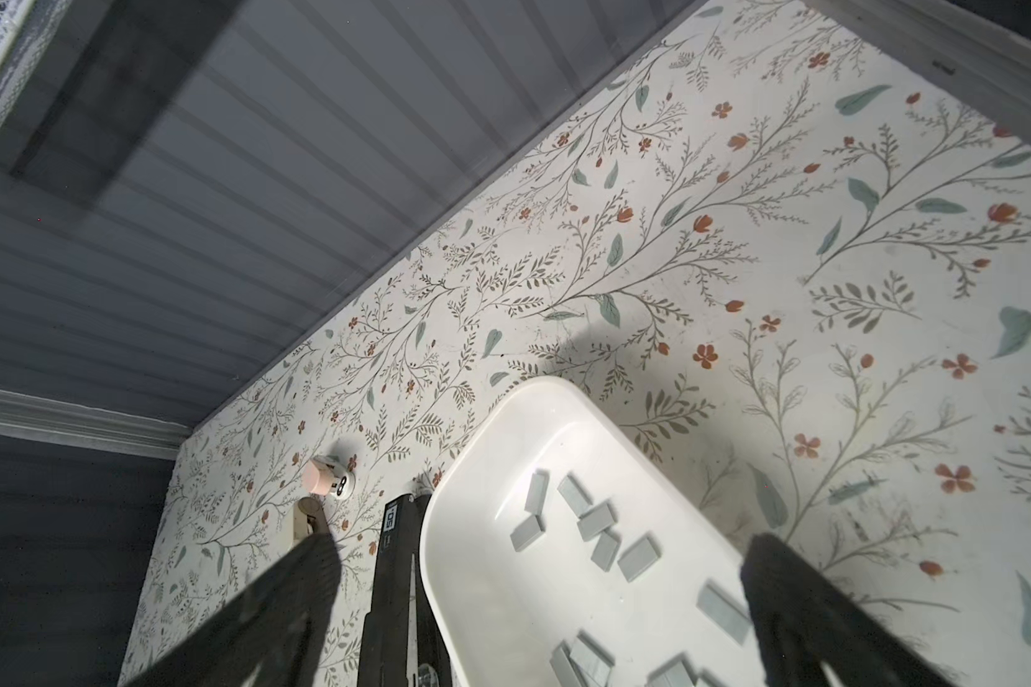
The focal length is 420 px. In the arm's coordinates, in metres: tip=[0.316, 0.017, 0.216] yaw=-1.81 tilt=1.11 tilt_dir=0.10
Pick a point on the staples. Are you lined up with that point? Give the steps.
Staples: pixel (604, 540)
Spot straight below the gripper: (730, 572)
Gap right in the picture ≈ -0.077 m
Gap up in the picture ≈ 0.019 m
Picture right, in the arm's axes = (cos(yaw), sin(yaw)) = (cos(-1.81), sin(-1.81)) = (-0.237, -0.972)
Picture up, in the arm's axes = (-sin(yaw), cos(yaw)) = (0.972, -0.237)
Move = gap right * picture right + gap up * picture up = -0.077 * (-0.237, -0.972) + 0.019 * (0.972, -0.237) = (0.037, 0.070) m
Goal = tip + move = (0.316, 0.017) + (0.037, 0.070) = (0.353, 0.087) m
Distance to move = sqrt(0.037^2 + 0.070^2) = 0.079 m
Lined up (within 0.02 m)? 0.079 >= 0.02, so no
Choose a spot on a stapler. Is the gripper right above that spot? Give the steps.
Stapler: pixel (394, 601)
Spot straight below the gripper: (730, 572)
Gap right in the picture ≈ -0.238 m
Gap up in the picture ≈ -0.014 m
Picture right, in the arm's axes = (cos(yaw), sin(yaw)) = (cos(-1.81), sin(-1.81)) = (-0.237, -0.972)
Picture up, in the arm's axes = (-sin(yaw), cos(yaw)) = (0.972, -0.237)
Move = gap right * picture right + gap up * picture up = -0.238 * (-0.237, -0.972) + (-0.014) * (0.972, -0.237) = (0.043, 0.235) m
Goal = tip + move = (0.316, 0.017) + (0.043, 0.235) = (0.359, 0.252) m
Distance to move = sqrt(0.043^2 + 0.235^2) = 0.239 m
Lined up (within 0.02 m)? 0.239 >= 0.02, so no
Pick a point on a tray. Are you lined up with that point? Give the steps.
Tray: pixel (503, 601)
Spot straight below the gripper: (730, 572)
Gap right in the picture ≈ -0.155 m
Gap up in the picture ≈ -0.014 m
Picture right, in the arm's axes = (cos(yaw), sin(yaw)) = (cos(-1.81), sin(-1.81)) = (-0.237, -0.972)
Picture up, in the arm's axes = (-sin(yaw), cos(yaw)) = (0.972, -0.237)
Move = gap right * picture right + gap up * picture up = -0.155 * (-0.237, -0.972) + (-0.014) * (0.972, -0.237) = (0.023, 0.154) m
Goal = tip + move = (0.316, 0.017) + (0.023, 0.154) = (0.339, 0.171) m
Distance to move = sqrt(0.023^2 + 0.154^2) = 0.156 m
Lined up (within 0.02 m)? 0.156 >= 0.02, so no
